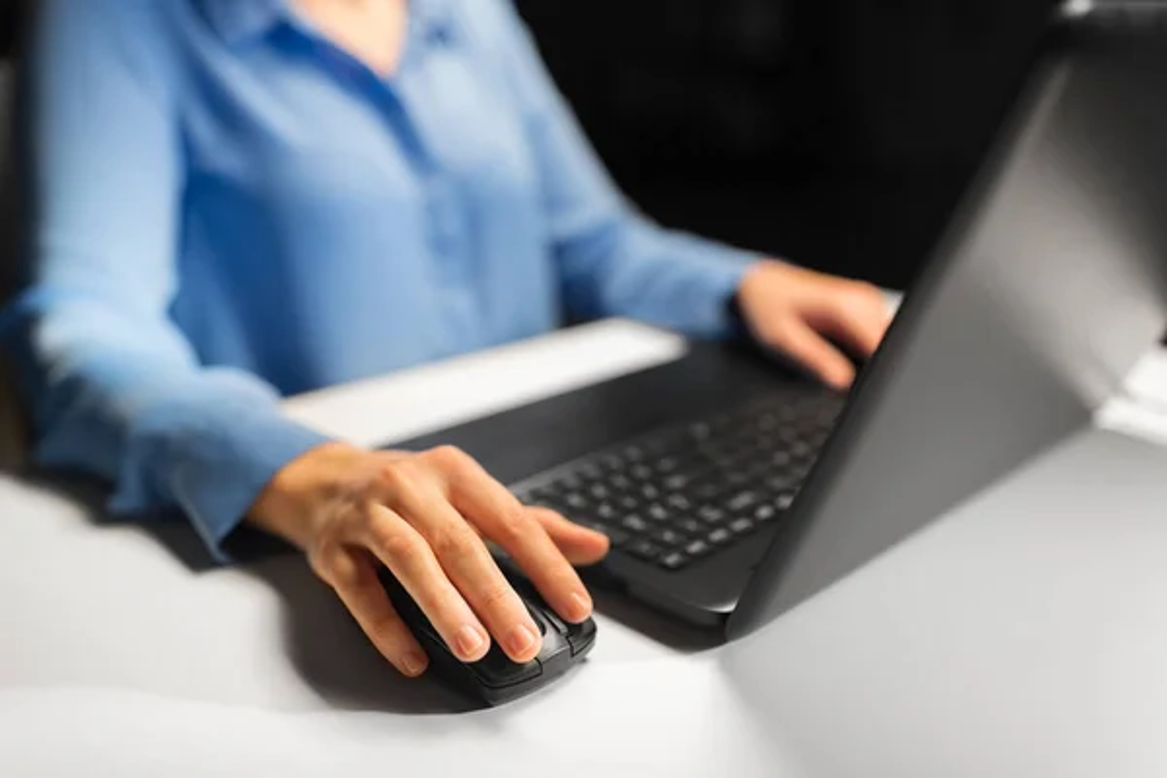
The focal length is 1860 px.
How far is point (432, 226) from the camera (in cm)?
142.5
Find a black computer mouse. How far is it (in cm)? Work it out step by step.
Position in the image: (496, 664)
Edge pixels: (401, 617), (582, 660)
Span in pixels = sqrt((582 - 401)^2 + (660 - 617)^2) = 186 px
Actual span: about 8.8 cm
Depth = focal length * actual span / span in pixels = 1860 * 8.8 / 186 = 88.0 cm
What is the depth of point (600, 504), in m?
1.02
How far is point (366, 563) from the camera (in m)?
0.93
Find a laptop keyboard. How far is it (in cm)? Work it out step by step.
Position in the image: (695, 479)
Edge pixels: (520, 498), (831, 428)
Span in pixels = sqrt((831 - 520)^2 + (498 - 428)^2) = 319 px
Actual span: about 17.9 cm
Depth = focal length * actual span / span in pixels = 1860 * 17.9 / 319 = 104.4 cm
